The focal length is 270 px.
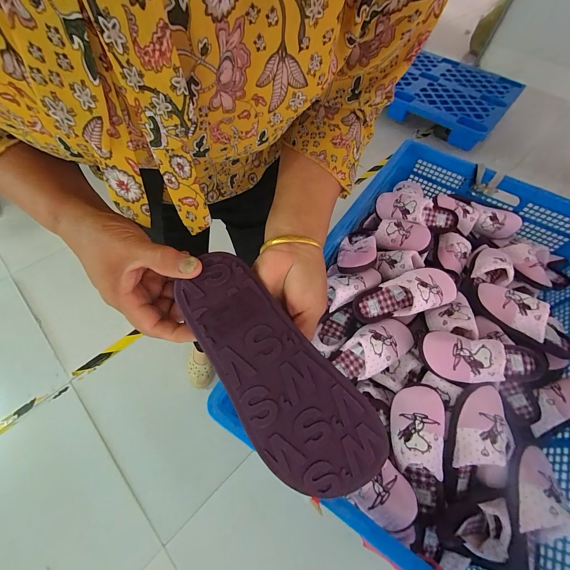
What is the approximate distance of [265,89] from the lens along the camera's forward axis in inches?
7.23

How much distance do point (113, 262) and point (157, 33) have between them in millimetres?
161

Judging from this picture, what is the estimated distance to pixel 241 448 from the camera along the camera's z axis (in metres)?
0.861

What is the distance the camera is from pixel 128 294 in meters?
0.229

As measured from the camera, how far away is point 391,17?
0.576ft

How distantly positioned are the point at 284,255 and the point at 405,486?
505mm

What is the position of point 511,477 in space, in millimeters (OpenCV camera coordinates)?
(455, 386, 535)

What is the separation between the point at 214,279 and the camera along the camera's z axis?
24.1cm

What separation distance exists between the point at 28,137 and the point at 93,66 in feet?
0.402

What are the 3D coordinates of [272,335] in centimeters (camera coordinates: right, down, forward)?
(-1.1, 4.5, 23.8)

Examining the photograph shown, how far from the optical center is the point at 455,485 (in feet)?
1.721

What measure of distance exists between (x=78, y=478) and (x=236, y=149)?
3.468ft

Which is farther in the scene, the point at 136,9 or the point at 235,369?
the point at 235,369

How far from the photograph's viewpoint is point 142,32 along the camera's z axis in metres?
0.129

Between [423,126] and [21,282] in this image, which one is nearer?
[21,282]

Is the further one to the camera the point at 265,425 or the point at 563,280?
the point at 563,280

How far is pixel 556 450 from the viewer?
58.2 cm

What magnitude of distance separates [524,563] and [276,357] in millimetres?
673

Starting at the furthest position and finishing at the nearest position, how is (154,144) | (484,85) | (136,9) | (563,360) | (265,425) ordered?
1. (484,85)
2. (563,360)
3. (265,425)
4. (154,144)
5. (136,9)

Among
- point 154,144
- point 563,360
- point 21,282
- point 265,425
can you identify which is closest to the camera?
point 154,144

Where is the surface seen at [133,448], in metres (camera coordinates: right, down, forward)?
(-0.473, 0.507, 0.828)

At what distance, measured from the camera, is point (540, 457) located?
56.2 centimetres

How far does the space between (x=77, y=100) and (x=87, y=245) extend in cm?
11.0
